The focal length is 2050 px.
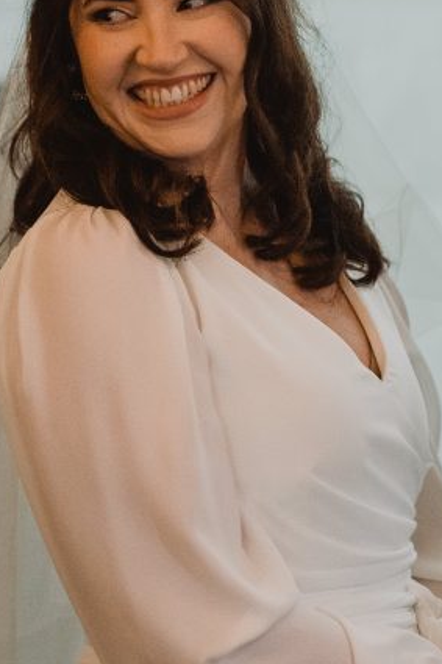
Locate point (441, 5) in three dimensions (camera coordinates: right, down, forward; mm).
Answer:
(596, -883, 5539)

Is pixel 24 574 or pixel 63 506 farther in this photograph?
pixel 24 574

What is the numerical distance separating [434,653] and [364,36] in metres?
3.61

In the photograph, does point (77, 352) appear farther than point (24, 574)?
No

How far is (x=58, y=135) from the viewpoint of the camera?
6.95ft

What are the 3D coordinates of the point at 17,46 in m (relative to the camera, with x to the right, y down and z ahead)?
(-0.23, -0.32, 2.31)

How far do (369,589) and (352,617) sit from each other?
0.05m

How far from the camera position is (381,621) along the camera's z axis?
212 centimetres

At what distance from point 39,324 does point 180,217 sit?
0.19 m

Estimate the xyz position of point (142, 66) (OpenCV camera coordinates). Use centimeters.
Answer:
(-8, -27, 205)

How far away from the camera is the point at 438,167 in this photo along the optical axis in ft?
18.2

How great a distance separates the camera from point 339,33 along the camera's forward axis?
548 cm

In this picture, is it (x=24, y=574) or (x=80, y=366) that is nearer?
(x=80, y=366)

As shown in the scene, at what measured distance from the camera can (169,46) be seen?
2042 millimetres

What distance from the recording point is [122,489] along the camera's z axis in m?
1.94

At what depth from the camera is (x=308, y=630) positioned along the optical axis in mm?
1973

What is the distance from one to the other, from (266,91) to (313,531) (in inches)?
18.6

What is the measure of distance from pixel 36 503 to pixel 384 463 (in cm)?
37

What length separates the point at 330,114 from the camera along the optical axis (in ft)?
7.76

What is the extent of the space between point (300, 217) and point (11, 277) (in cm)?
34

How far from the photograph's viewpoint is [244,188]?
2.23 m
